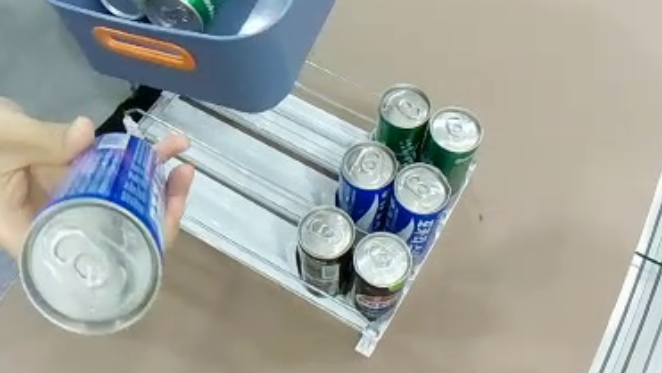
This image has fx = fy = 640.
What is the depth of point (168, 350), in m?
0.651
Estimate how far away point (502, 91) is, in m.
0.782
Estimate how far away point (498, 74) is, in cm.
79.4
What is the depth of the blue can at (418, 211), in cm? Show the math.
True size ≈ 4.6 cm
Opposite edges: (390, 200), (438, 219)
Apparent size = √((438 − 390)² + (219 − 200)²) = 52 px
Depth = focal length × true size ÷ apparent size = 640 × 4.6 ÷ 52 = 56.6 cm
